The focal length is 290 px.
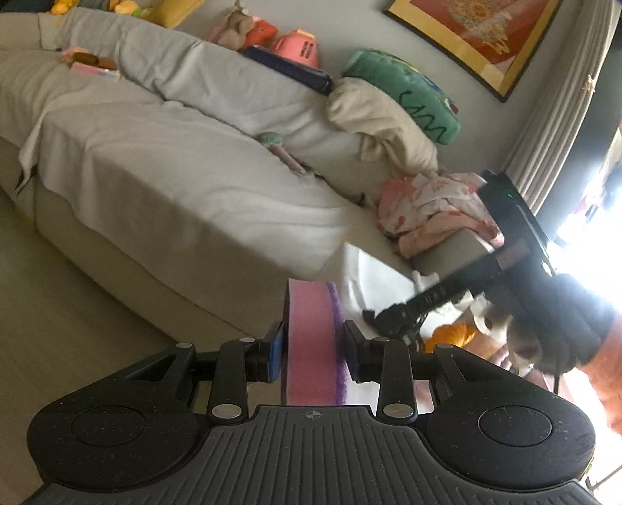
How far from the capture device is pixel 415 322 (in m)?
0.233

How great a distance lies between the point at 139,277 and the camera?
1.838 feet

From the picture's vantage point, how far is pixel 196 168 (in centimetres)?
55.9

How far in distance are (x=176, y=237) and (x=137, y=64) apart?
0.982 metres

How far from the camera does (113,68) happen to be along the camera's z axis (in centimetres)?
76.1

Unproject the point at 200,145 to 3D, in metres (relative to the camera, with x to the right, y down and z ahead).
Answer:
(-0.280, -0.280, 0.656)

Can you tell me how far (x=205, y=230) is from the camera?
0.484m

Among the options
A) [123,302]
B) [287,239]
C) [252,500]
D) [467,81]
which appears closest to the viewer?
[252,500]

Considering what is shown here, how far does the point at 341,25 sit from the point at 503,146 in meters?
0.903

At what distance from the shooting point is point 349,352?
0.353 ft

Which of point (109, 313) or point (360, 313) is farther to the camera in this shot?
point (109, 313)

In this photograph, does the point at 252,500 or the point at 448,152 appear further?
the point at 448,152

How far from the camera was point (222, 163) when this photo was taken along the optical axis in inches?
25.05

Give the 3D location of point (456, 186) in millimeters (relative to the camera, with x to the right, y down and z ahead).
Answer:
(409, -198, 735)

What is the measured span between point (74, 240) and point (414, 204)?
3.052 feet

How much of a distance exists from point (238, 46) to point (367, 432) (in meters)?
1.235

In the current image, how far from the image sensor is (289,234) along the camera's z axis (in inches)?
21.69

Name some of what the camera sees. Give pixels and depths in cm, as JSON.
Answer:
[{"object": "cream blanket", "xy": [381, 124], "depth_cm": 87.8}, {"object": "green cushion", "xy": [408, 89], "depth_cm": 85.2}, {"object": "floor", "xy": [70, 310], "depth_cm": 54.5}, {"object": "sofa", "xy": [175, 182], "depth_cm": 49.3}, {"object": "pink patterned cloth", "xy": [435, 209], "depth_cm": 75.0}]
